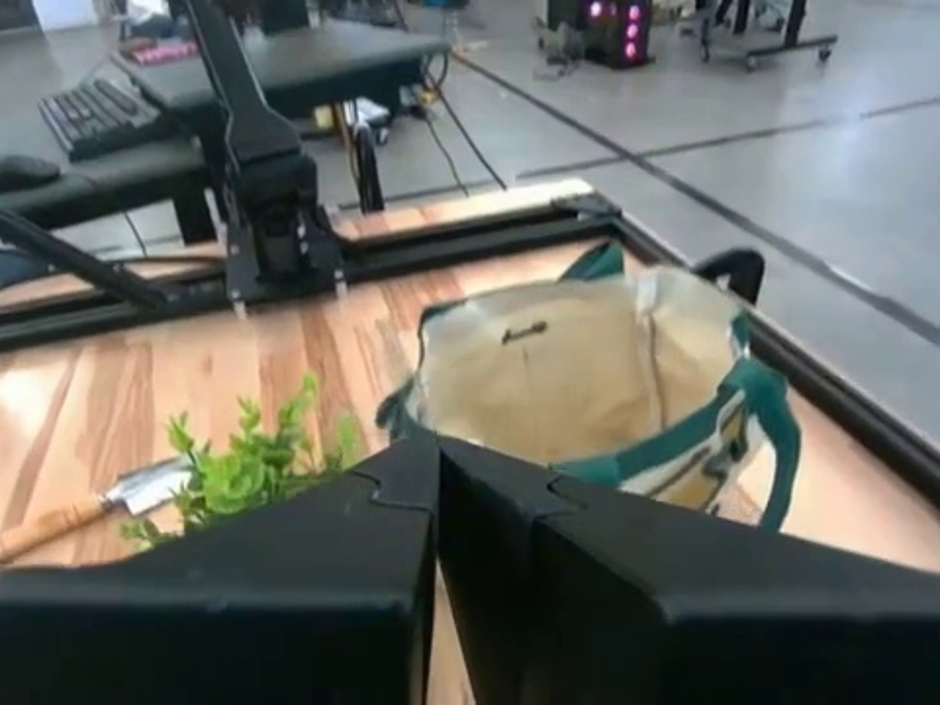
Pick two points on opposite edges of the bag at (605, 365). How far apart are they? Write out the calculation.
Actual size: about 17.8 cm
Endpoints: (420, 321), (789, 409)
Apparent size = sqrt((789 - 420)^2 + (409 - 321)^2) = 379 px
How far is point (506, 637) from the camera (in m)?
0.074
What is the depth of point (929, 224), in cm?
237.3
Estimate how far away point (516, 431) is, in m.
0.417
